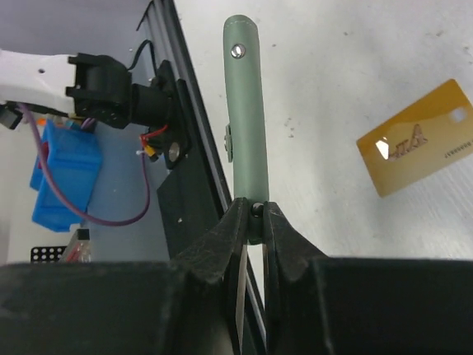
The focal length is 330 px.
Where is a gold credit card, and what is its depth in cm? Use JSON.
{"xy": [440, 129], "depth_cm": 22.5}
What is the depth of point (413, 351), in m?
0.028
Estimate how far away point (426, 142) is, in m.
0.232
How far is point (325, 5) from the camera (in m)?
0.319
